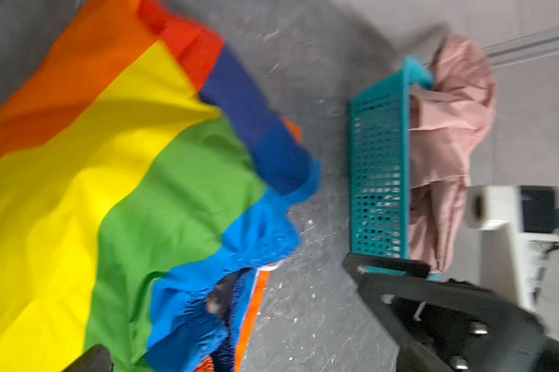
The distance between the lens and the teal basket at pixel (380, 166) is 46.8 cm.
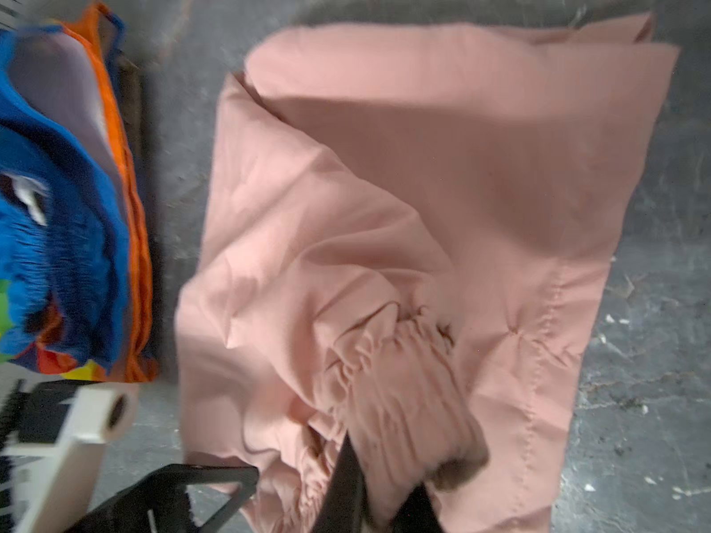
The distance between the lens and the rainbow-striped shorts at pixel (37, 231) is 24.0 cm.
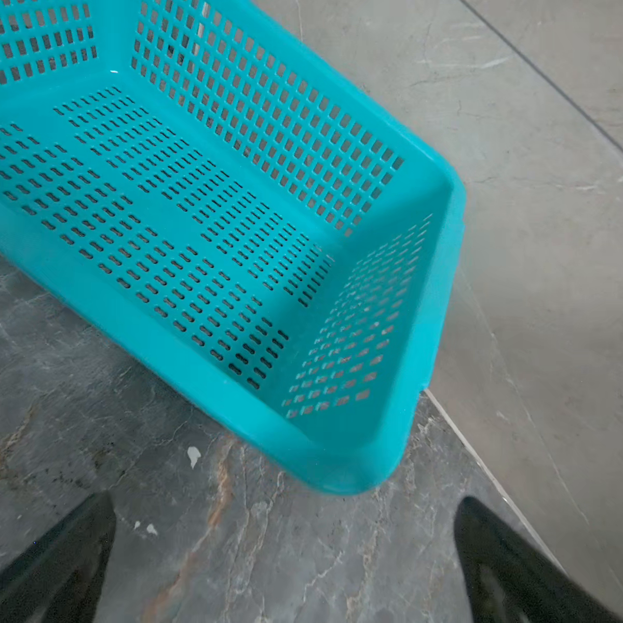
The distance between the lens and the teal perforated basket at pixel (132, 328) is 11.3 cm.
